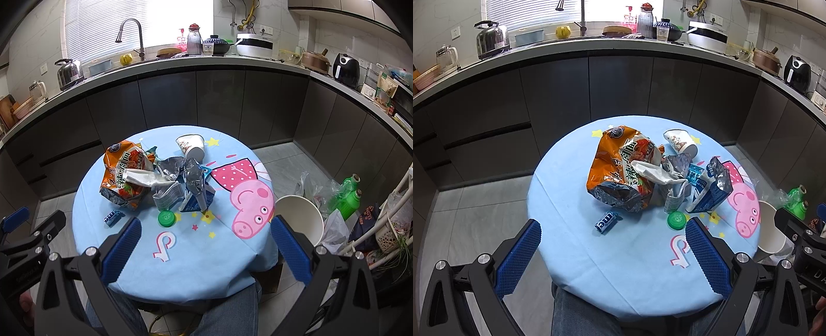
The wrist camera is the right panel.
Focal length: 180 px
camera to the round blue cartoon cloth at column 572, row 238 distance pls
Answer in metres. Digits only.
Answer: 0.286
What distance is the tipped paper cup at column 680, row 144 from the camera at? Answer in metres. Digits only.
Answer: 0.421
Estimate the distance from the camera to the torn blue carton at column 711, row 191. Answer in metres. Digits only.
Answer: 0.298
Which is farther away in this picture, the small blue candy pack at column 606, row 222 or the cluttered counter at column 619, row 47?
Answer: cluttered counter
